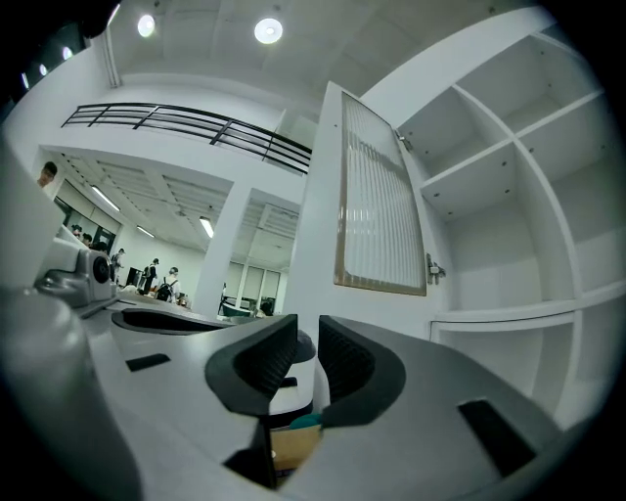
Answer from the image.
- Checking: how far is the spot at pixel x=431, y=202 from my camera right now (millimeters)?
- 353 mm or so.
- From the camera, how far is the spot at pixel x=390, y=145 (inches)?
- Depth: 13.1 in.
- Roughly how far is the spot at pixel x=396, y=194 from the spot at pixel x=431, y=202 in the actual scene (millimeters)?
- Looks like 206 mm.
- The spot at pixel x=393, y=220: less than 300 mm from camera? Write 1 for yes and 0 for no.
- 1
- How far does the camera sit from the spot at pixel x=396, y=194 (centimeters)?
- It's 26.3 cm away.
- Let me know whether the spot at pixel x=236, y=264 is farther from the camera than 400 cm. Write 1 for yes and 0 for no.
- 1
